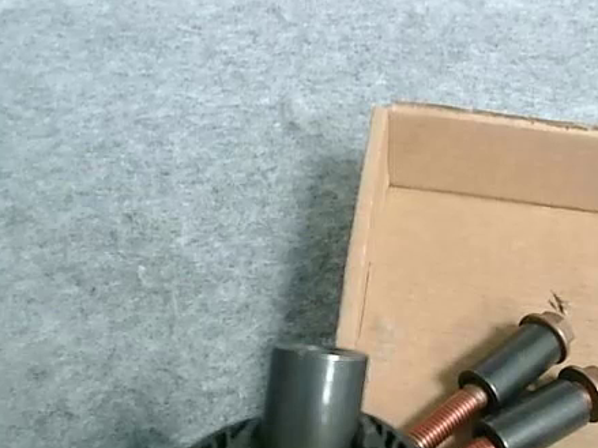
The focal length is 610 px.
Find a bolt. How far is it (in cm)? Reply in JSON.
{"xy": [541, 342], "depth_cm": 20.3}
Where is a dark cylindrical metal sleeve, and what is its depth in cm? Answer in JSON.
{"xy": [308, 428], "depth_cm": 10.8}
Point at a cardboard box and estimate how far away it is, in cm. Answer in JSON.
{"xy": [492, 217], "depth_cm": 26.1}
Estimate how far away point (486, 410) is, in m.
0.20
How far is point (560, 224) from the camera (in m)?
0.26
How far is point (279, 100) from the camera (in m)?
0.31
